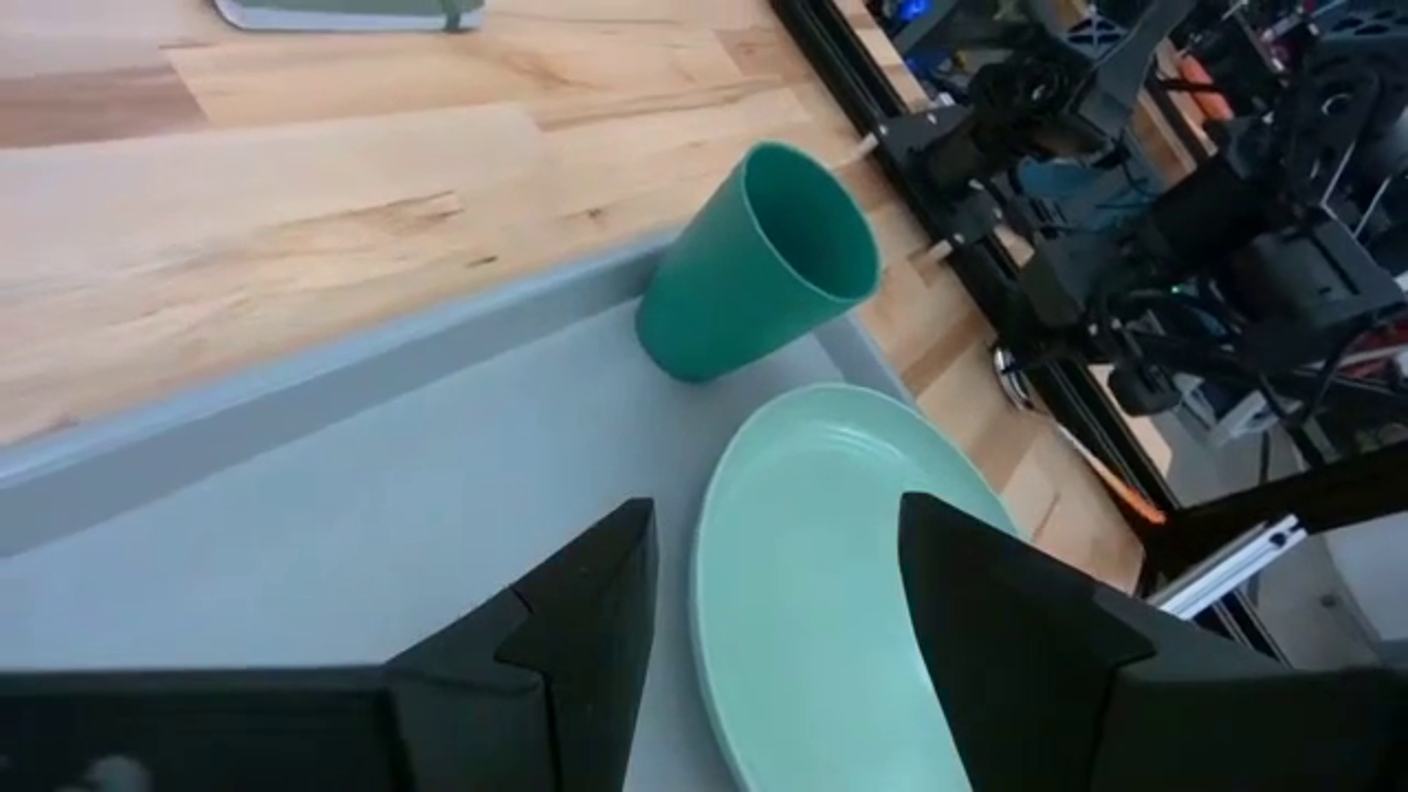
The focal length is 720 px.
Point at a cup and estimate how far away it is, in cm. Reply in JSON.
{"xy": [757, 260], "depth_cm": 29.1}
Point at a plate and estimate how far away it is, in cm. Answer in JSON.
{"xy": [848, 584], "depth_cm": 36.1}
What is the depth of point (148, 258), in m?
0.239
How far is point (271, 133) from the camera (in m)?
0.285
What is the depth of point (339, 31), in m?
0.327
